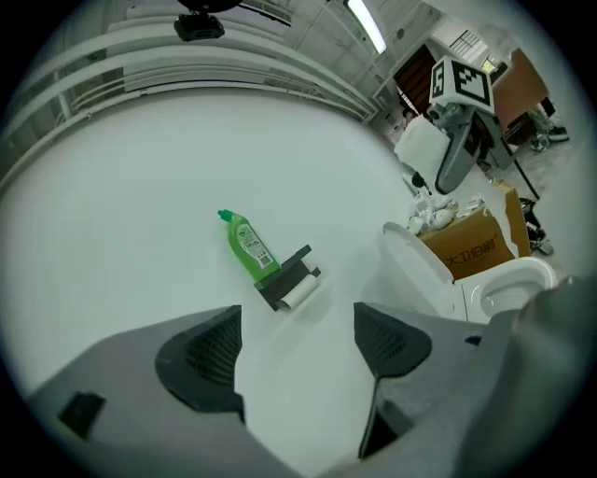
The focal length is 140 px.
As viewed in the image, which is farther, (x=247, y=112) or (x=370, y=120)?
(x=370, y=120)

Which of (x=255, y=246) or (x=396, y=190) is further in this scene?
(x=396, y=190)

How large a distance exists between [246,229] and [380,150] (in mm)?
2424

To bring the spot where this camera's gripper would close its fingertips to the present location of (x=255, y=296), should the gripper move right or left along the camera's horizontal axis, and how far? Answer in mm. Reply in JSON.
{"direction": "left", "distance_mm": 132}

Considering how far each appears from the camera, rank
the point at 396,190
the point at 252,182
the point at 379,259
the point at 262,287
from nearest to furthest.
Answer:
the point at 262,287 < the point at 252,182 < the point at 379,259 < the point at 396,190

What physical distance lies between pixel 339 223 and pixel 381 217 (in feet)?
1.40

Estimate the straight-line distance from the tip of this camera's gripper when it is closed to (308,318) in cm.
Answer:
35.0

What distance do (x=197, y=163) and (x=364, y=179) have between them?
1059mm

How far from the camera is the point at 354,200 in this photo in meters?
0.79

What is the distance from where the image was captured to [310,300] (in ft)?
1.40

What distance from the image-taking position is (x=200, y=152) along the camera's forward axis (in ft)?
1.51

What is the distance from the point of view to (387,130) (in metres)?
3.10

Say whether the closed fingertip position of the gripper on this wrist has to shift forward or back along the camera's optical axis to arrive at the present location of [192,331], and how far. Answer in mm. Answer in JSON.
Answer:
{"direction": "back", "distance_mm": 67}

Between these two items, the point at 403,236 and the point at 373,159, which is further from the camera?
the point at 373,159

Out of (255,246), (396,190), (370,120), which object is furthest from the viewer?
(370,120)

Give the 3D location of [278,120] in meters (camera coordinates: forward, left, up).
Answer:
(0.854, 0.160, 0.851)

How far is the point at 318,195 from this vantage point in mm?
653

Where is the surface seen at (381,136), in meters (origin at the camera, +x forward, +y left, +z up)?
(2.768, -2.001, 2.483)

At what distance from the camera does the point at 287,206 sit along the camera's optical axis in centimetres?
54.1

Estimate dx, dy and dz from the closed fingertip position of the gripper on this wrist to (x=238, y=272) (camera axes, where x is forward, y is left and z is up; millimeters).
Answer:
(256, 180, -45)

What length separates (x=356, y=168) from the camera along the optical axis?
102.4cm

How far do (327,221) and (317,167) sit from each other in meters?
0.37

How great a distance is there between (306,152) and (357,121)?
260.2 cm

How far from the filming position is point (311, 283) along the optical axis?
356 mm

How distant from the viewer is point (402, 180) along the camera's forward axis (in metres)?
1.65

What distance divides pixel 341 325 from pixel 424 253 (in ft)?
1.69

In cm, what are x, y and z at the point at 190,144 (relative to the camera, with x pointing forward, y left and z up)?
(45.3, 47.7, 40.4)
